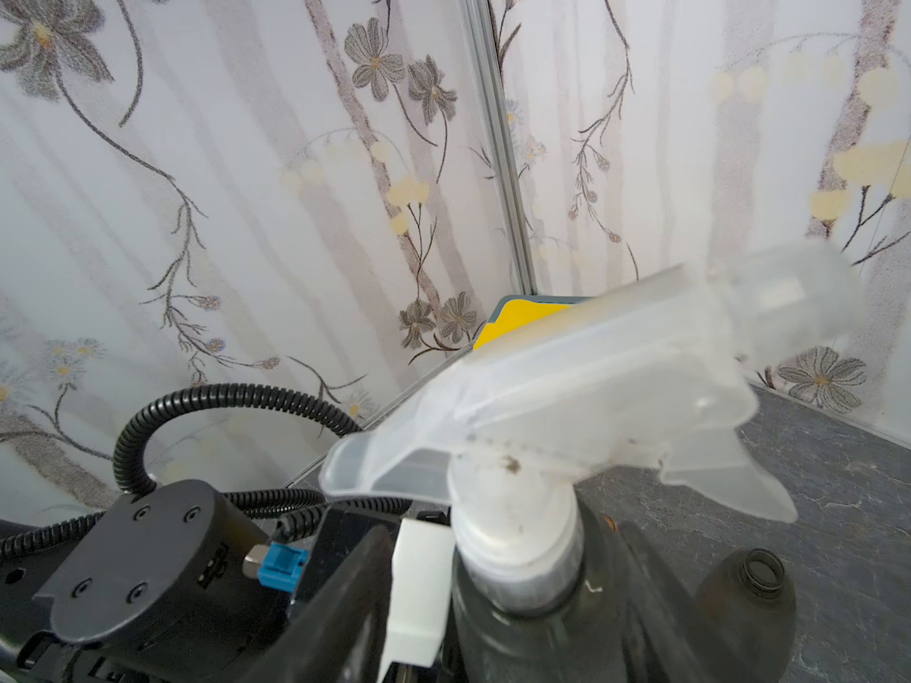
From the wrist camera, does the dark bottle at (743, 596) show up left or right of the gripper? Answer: right
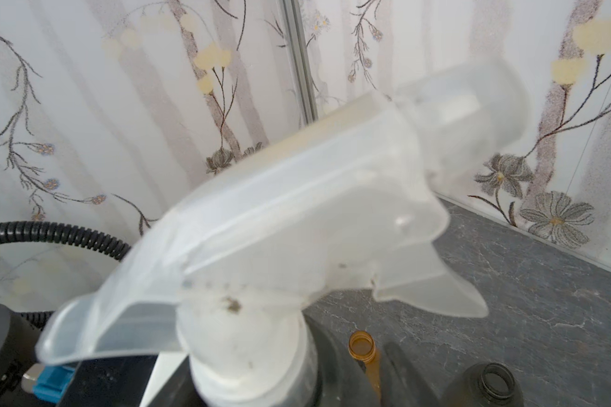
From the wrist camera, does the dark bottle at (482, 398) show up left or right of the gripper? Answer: right
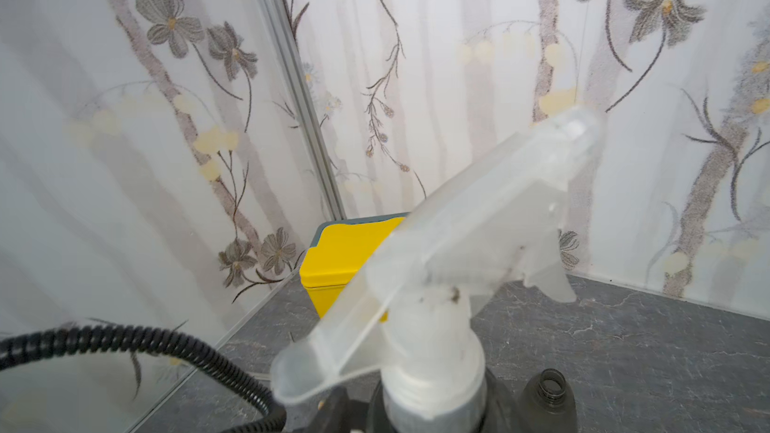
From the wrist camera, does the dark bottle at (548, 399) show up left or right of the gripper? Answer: right
